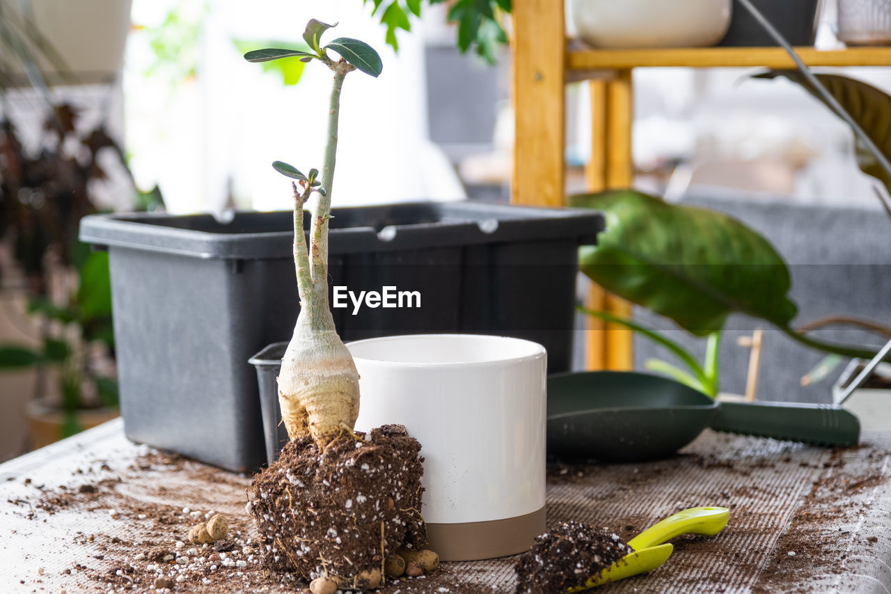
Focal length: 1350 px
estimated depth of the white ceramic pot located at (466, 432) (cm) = 71.2
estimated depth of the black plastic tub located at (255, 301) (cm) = 84.0
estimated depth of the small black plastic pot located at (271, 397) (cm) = 81.5
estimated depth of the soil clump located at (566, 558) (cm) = 66.5
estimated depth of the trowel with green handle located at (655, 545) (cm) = 71.9
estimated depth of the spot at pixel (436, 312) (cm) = 91.6
